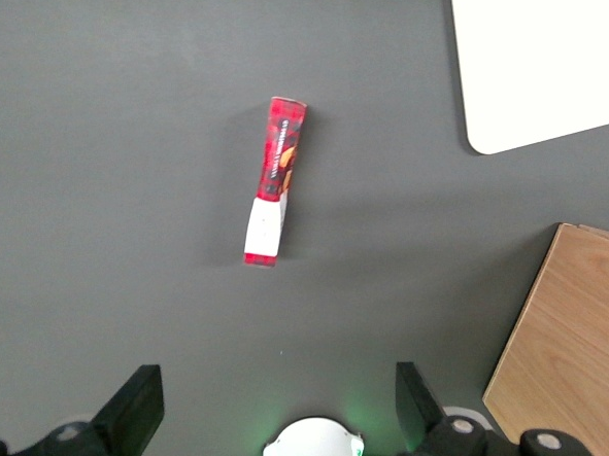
Q: Estimate the distance from the camera to the cookie box @ (274,182).
A: 49.0 centimetres
Q: Estimate the distance from the camera to the tray @ (536,69).
A: 56.7 centimetres
Q: Estimate the distance from the camera to the spot at pixel (550,83).
A: 57.3 centimetres
